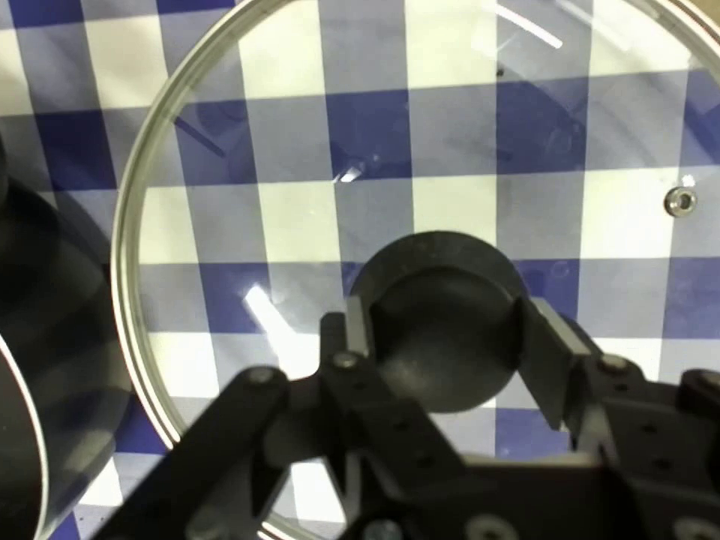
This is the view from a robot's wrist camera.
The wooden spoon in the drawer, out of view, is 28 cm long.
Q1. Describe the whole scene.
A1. A black gripper is at a round black knob on a clear lid with a metal rim. Below is a blue and white checkered cloth or surface, and part of a dark, shiny container shows at the left edge.

Q2. The spot at (x=157, y=392) and the small vent near (x=680, y=202): which of them is farther from the lens?
A2. the small vent near (x=680, y=202)

Q3. How far off is the spot at (x=613, y=470) from whoever took this picture (cm)? No need to be exact.
A3. 9 cm

Q4. how far away is the black pot near (x=58, y=315) from the camera in this shot
(in cm) No need to be exact.
A4. 25 cm

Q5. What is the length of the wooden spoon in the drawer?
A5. The wooden spoon in the drawer is 28 cm long.

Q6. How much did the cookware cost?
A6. Can't tell from the photo.

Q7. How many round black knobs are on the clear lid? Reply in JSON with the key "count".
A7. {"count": 1}

